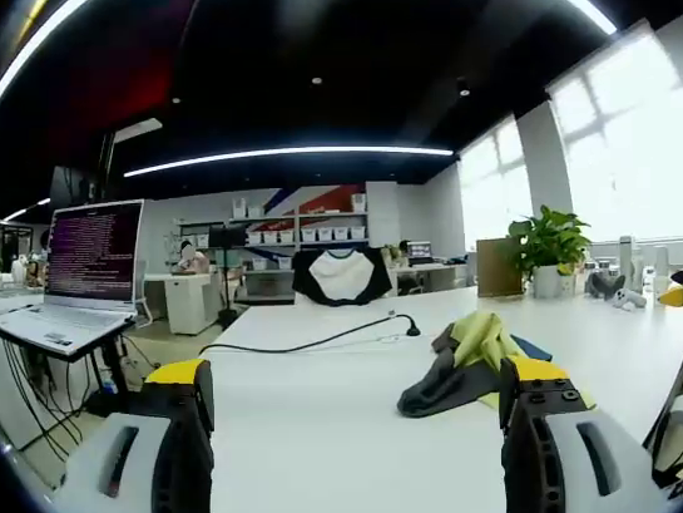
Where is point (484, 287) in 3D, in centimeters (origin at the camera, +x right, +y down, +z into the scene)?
(61.9, 14.3, 102.2)

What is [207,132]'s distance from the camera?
2941mm

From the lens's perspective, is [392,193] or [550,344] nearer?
[550,344]

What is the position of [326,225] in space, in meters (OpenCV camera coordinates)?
(-0.308, -0.635, 5.332)

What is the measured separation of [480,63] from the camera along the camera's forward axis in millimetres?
1857

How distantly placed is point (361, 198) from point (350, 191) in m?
0.304

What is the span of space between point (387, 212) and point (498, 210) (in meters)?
2.507

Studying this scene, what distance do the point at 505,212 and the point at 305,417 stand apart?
12.212 ft

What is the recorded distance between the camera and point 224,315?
3.484 metres

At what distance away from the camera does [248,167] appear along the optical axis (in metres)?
4.754

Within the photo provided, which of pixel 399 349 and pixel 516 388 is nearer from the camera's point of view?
pixel 516 388

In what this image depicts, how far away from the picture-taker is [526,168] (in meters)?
2.482

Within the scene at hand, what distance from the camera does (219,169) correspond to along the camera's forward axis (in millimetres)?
4697

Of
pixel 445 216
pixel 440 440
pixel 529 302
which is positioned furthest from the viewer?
pixel 445 216

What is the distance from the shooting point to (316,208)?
5389 mm

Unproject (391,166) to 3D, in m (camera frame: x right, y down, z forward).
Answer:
(1.004, -1.827, 5.054)

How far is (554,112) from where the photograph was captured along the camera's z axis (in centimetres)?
183.3

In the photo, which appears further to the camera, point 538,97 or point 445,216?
point 445,216

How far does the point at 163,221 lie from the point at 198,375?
260.22 inches

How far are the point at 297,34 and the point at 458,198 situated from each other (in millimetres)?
3811

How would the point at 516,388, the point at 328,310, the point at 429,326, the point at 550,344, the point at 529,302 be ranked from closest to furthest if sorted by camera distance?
the point at 516,388 → the point at 550,344 → the point at 429,326 → the point at 529,302 → the point at 328,310

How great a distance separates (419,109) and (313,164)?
2497mm

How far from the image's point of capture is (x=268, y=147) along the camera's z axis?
368.2cm
